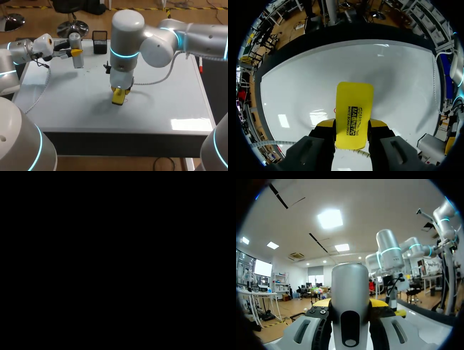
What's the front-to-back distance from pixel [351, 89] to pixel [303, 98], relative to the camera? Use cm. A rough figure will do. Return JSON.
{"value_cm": 6}
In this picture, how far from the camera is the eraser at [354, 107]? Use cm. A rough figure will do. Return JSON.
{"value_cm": 10}
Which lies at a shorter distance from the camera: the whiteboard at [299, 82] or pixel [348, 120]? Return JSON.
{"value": "pixel [348, 120]"}
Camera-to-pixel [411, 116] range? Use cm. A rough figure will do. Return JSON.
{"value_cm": 16}
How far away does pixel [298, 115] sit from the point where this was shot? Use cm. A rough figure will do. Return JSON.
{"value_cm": 15}
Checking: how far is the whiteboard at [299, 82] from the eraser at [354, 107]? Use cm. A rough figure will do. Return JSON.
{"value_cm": 15}
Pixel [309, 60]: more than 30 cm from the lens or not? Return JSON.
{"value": false}
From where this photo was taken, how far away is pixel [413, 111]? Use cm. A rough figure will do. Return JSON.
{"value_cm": 16}
